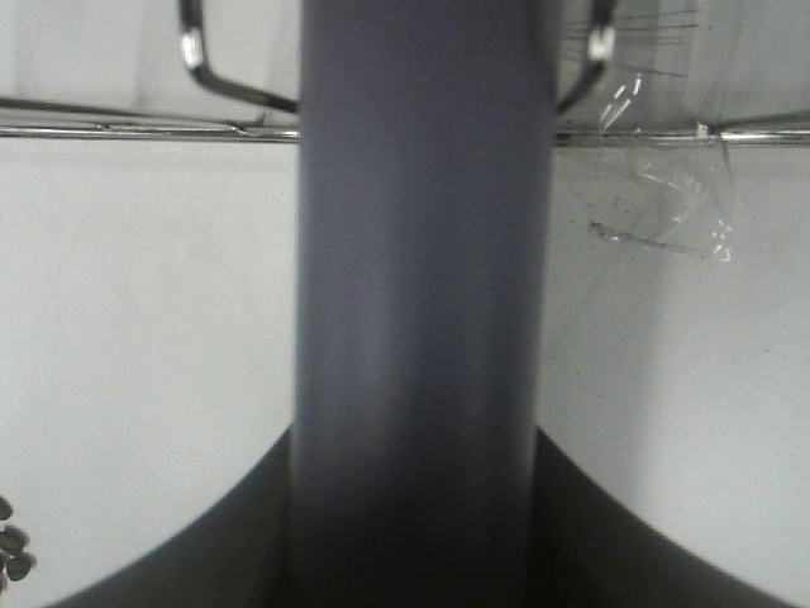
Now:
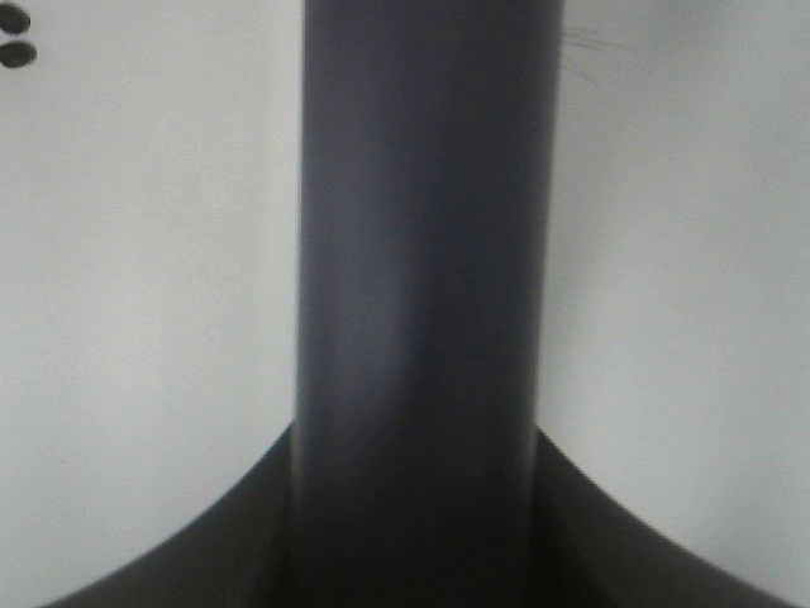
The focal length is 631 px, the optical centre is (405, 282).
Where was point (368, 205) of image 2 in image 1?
moved
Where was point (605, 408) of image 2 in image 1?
out of view
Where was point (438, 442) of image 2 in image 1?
moved
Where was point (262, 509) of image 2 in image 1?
on the gripper
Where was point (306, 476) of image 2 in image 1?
on the gripper
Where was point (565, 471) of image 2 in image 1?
on the gripper
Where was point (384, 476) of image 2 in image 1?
moved
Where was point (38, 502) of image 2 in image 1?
out of view
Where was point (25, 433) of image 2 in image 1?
out of view
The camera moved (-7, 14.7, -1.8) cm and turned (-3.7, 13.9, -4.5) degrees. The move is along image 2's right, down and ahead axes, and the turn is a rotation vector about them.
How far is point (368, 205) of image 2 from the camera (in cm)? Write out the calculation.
Match in image 1: it moved, so can't triangulate
Estimated depth ≈ 8.1 cm
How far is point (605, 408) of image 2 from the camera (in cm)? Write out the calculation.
Match in image 1: out of view, so can't triangulate
Estimated depth ≈ 26.2 cm
